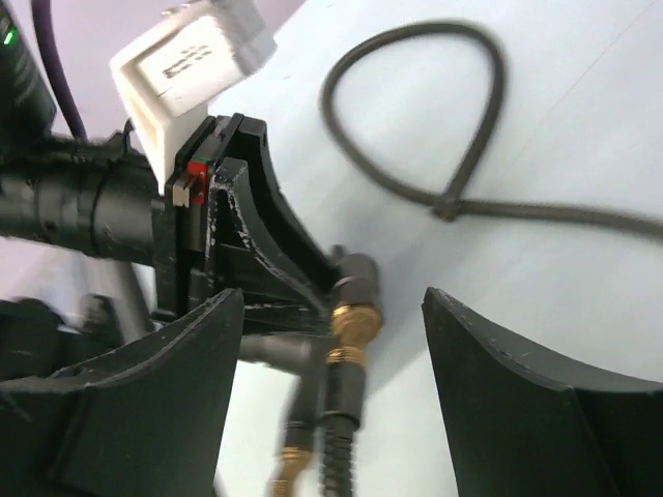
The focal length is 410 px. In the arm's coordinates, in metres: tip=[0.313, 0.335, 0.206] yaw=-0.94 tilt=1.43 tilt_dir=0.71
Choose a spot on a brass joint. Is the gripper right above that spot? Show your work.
Brass joint: at (355, 323)
Going straight down, the gripper lands at: (464, 387)
Offset right in the image ≈ -0.020 m
Offset up in the image ≈ 0.011 m
Image right, in the arm's axes = (cos(yaw), sin(yaw)) = (cos(-0.94), sin(-0.94)) = (0.590, -0.808)
Image up, in the arm's axes = (-sin(yaw), cos(yaw)) = (0.808, 0.590)
Move = offset right × image right + offset up × image up = -0.020 × (0.590, -0.808) + 0.011 × (0.808, 0.590) = (-0.003, 0.023) m
New position = tip + move = (0.313, 0.335) + (-0.003, 0.023) = (0.310, 0.358) m
Length of the move = √((-0.003)² + 0.023²) = 0.023 m
Lined up (within 0.02 m)? 0.023 ≥ 0.02, so no
